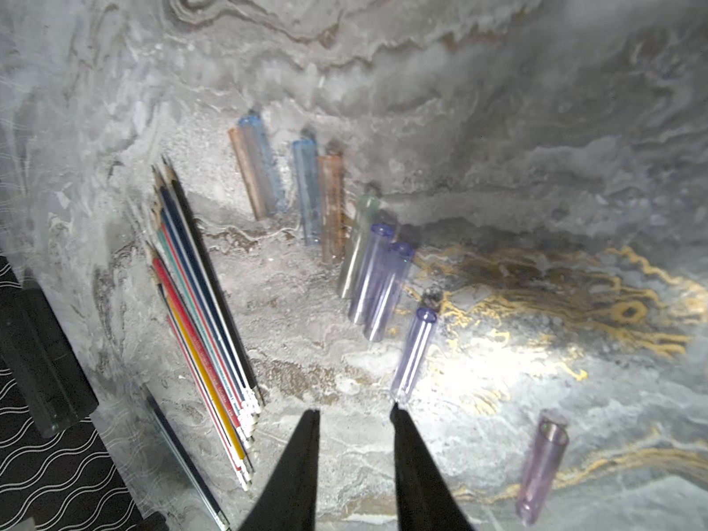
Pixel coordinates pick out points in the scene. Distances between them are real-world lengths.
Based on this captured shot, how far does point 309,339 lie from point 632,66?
17.2cm

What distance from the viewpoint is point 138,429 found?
446mm

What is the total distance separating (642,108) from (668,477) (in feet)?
0.371

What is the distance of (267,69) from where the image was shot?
142mm

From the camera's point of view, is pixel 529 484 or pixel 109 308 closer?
pixel 529 484

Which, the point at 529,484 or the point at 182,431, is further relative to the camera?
the point at 182,431

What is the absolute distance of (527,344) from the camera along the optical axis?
0.370ft

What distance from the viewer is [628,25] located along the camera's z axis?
0.248 ft

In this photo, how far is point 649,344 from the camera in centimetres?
9.2

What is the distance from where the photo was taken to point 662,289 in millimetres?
87

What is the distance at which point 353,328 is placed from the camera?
0.160m

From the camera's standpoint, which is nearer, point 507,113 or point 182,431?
point 507,113

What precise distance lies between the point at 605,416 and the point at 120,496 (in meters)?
0.897

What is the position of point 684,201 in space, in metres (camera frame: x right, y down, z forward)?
(0.091, -0.016, 0.079)

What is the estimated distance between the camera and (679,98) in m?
0.074

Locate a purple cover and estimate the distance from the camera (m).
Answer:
[413, 354], 0.143 m

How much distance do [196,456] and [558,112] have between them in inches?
16.87

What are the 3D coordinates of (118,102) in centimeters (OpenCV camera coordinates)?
(-17.7, -11.5, 22.6)
